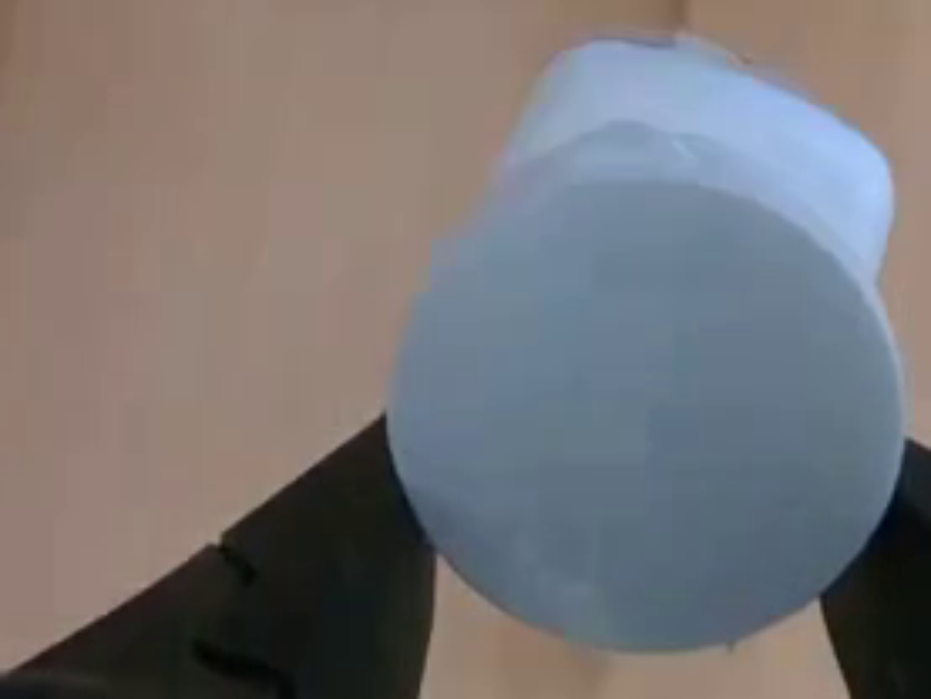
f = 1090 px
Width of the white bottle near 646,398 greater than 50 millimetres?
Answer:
nope
